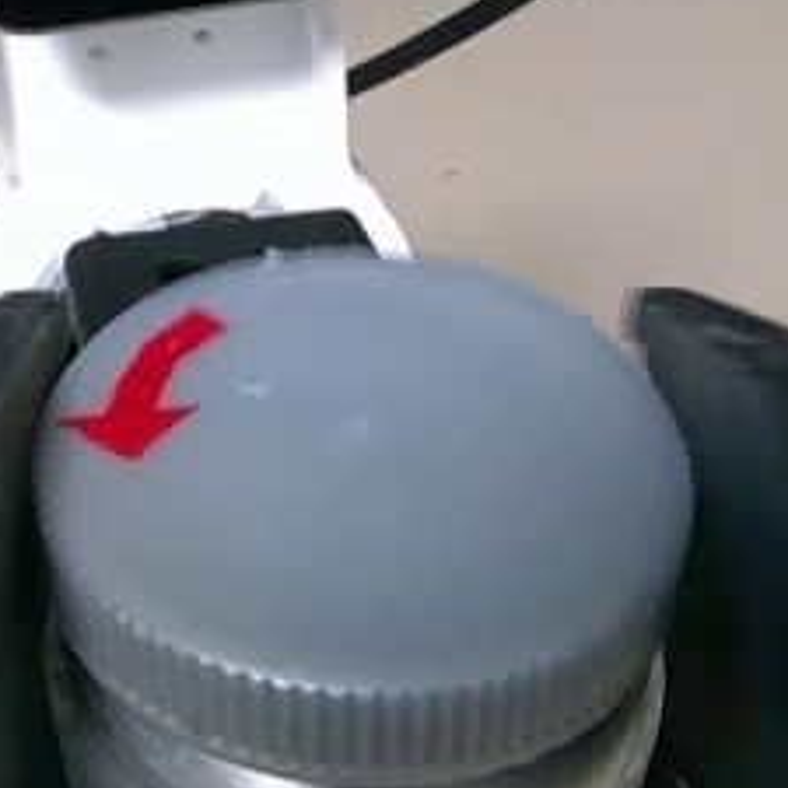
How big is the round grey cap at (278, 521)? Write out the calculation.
Actual size ≈ 4.6 cm
Opposite edges: (43, 521), (688, 521)
Size in the image = 688 − 43 = 645 px
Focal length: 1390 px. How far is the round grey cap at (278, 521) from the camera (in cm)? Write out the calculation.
Depth = focal length × actual size / size in the image = 1390 × 4.6 / 645 = 9.9 cm
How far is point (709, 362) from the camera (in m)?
0.11
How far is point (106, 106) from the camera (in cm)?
18.3
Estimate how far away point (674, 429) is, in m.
0.10
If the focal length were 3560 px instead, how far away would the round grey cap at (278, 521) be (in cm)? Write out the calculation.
Depth = focal length × actual size / size in the image = 3560 × 4.6 / 645 = 25.4 cm
